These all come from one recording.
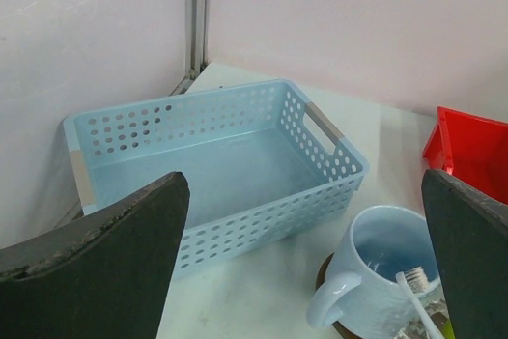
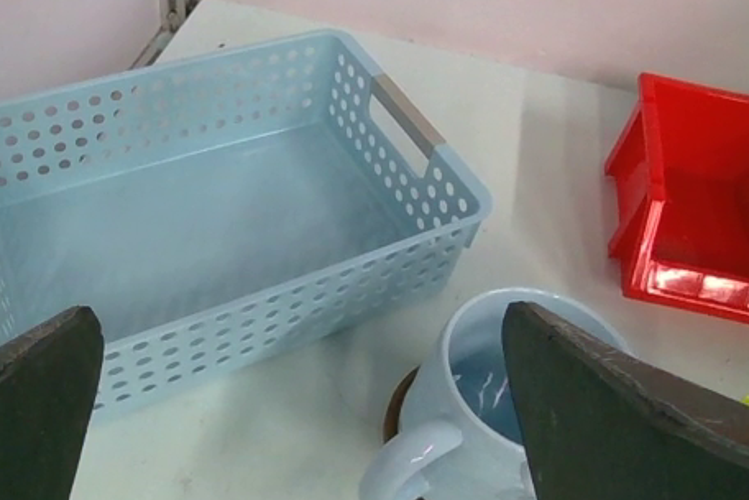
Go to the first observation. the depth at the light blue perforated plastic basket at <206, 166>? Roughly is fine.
Estimated at 559mm.
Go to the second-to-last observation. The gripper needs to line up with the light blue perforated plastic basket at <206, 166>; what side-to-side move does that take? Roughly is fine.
Roughly 135mm to the left.
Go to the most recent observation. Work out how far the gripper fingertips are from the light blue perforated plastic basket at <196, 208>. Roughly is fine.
It measures 380mm.
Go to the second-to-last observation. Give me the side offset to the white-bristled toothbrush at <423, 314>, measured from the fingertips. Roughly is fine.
82mm to the right.
